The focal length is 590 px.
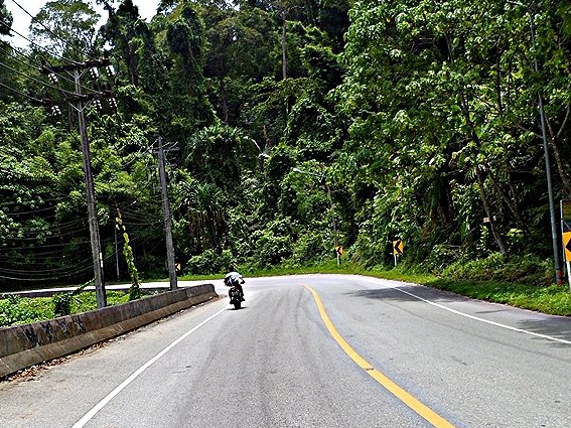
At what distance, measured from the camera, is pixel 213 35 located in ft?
260

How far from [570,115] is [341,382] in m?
17.7

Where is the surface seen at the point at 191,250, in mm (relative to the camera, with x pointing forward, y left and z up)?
(66996, 10778, -4167)

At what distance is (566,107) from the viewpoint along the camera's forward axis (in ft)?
65.4

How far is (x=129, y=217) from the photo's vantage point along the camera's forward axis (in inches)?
2460

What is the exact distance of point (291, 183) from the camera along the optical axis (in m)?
63.8

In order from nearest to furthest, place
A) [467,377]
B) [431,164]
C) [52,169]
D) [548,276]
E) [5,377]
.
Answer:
[467,377] < [5,377] < [548,276] < [431,164] < [52,169]

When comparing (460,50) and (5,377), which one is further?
(460,50)

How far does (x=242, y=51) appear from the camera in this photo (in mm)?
80808

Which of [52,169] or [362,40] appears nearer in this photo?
[362,40]

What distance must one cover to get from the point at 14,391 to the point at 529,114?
58.8 ft

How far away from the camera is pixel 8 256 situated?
53.9 m

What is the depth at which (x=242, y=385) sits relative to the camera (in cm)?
810

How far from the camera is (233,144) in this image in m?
68.2

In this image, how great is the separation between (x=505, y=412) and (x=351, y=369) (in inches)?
123

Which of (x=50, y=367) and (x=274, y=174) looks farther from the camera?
(x=274, y=174)

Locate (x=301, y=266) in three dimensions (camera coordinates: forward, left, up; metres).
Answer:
(60.52, -1.59, -5.39)

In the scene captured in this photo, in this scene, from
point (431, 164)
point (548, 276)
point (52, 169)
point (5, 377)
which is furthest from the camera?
point (52, 169)

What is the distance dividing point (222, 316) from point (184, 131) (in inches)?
2108

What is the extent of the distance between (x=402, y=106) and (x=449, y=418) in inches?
810

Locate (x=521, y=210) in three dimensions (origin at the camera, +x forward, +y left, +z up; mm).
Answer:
(28119, -10696, 84)

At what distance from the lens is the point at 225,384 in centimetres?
827

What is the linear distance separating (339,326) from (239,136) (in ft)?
184
